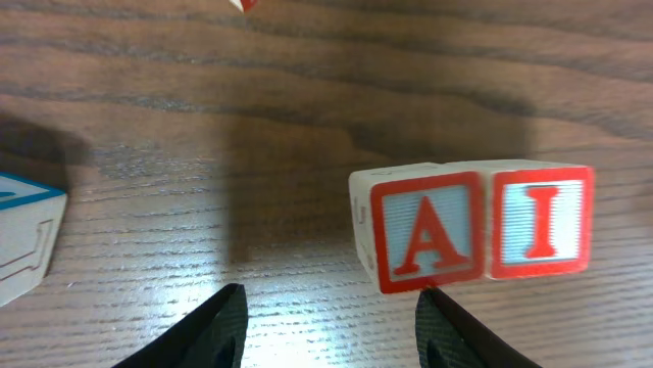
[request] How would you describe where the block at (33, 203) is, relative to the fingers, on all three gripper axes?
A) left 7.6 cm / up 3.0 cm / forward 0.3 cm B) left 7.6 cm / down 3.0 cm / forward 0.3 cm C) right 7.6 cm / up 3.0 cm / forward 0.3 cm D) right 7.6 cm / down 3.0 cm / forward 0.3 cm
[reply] A
